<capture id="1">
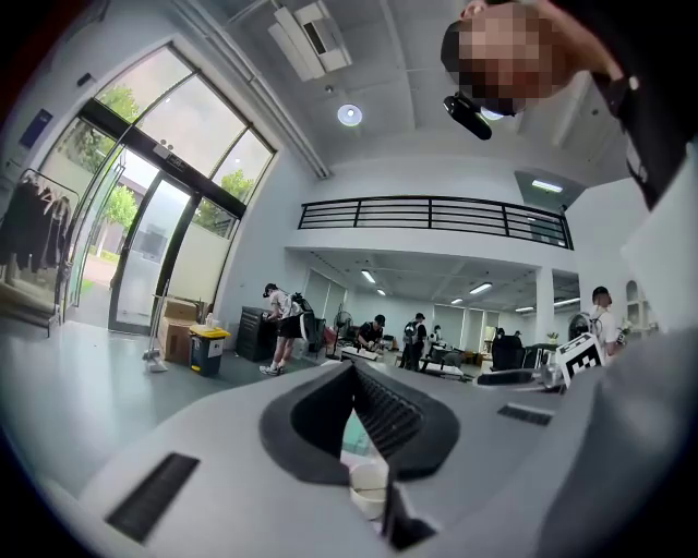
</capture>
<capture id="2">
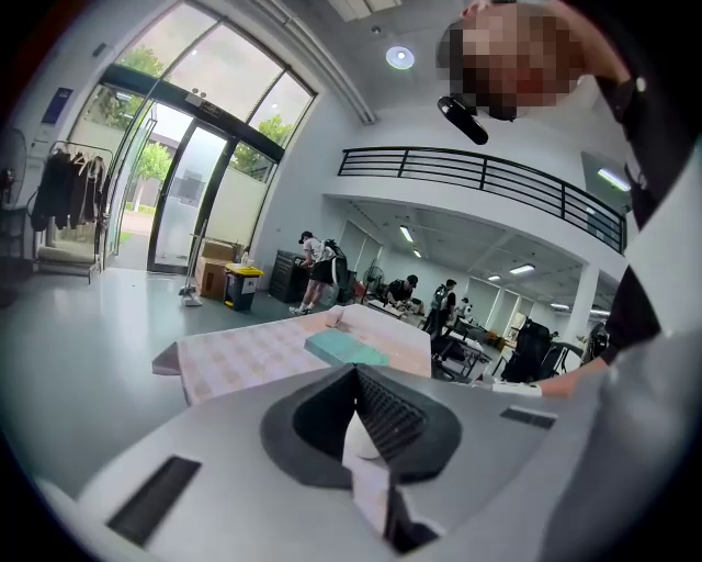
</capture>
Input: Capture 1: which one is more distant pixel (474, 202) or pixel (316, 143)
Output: pixel (316, 143)
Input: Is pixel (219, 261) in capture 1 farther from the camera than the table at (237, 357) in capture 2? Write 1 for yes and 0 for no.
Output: 1
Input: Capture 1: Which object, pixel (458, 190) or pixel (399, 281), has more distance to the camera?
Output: pixel (399, 281)
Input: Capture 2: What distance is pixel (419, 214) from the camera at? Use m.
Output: 3.43
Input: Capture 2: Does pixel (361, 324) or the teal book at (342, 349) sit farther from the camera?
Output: pixel (361, 324)
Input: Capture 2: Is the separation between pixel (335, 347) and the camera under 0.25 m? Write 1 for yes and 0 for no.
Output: 0
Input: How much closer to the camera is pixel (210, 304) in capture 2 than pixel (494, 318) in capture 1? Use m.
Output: 3.45
